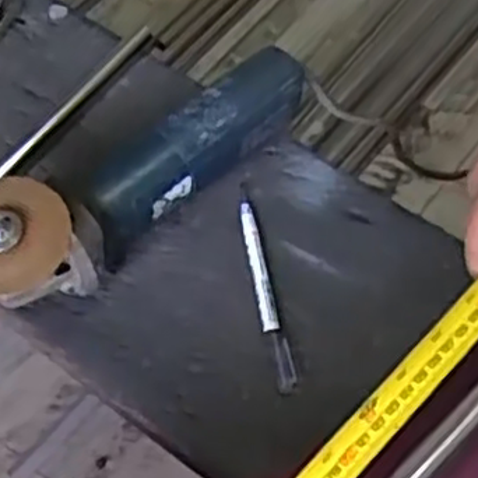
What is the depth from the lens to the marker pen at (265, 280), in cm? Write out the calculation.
Edge pixels: (239, 200), (290, 392)
Physical span across the view ≈ 14.5 cm
Span in pixels = sqrt((290 - 239)^2 + (392 - 200)^2) = 199 px
Focal length ≈ 920 px
Distance = focal length * physical span / span in pixels = 920 * 14.5 / 199 = 67.0 cm
